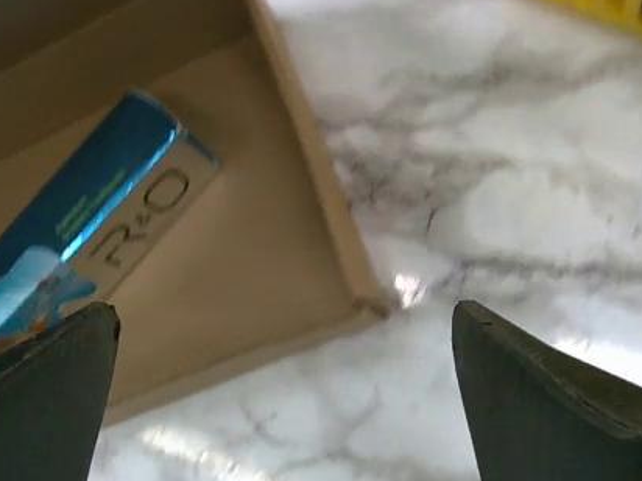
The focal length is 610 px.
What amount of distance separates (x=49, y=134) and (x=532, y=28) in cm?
28.0

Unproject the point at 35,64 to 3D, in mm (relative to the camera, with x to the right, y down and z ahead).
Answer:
(-148, -91, 310)

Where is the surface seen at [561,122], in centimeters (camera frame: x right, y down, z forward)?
(11.3, -5.6, 28.8)

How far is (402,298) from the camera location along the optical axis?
292 millimetres

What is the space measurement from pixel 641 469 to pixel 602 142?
0.245 meters

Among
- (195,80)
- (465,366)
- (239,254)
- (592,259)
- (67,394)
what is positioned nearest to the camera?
(67,394)

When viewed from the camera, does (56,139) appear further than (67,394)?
Yes

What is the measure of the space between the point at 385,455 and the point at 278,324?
0.261 ft

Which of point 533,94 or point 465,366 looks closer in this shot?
point 465,366

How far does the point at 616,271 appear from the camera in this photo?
26.9 centimetres

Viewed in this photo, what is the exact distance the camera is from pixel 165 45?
33.1 centimetres

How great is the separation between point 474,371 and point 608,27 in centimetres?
23.1

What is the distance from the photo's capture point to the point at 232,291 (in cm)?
31.5

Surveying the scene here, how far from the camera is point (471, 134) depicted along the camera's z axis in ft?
0.980

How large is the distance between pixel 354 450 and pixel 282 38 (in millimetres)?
219

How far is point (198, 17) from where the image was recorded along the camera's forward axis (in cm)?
31.9

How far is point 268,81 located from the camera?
0.336 metres

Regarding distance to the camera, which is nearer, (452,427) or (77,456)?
(77,456)

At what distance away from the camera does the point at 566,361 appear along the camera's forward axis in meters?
0.102

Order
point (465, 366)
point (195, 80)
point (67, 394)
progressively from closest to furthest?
point (67, 394), point (465, 366), point (195, 80)

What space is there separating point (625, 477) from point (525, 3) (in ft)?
0.933

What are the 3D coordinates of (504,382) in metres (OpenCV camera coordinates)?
(0.033, 0.026, 0.111)

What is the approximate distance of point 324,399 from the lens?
0.291m
